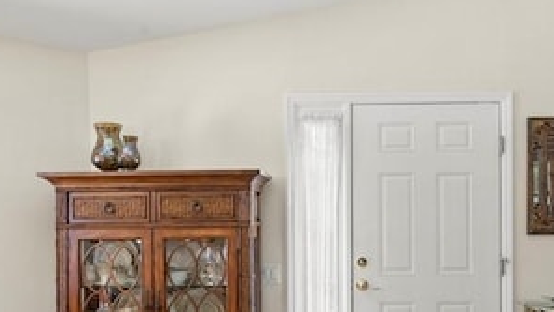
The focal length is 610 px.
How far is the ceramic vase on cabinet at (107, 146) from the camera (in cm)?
337.7
